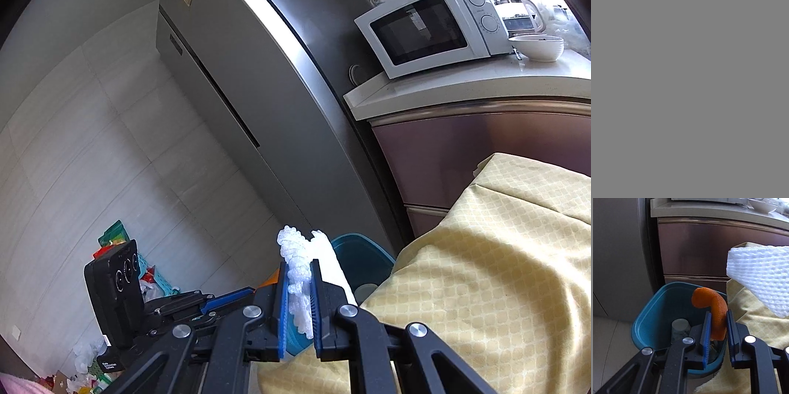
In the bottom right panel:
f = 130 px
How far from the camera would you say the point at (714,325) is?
Roughly 4.6 in.
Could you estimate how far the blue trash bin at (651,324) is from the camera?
Roughly 12.2 in.
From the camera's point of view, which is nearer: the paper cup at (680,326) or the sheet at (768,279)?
The sheet.
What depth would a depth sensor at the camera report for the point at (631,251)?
Roughly 21.7 in.
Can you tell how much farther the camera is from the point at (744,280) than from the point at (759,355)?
Roughly 3.6 in.
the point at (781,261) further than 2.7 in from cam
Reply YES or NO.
YES.
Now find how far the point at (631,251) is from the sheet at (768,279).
Roughly 23.0 in.
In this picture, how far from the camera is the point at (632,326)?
Roughly 9.8 in.
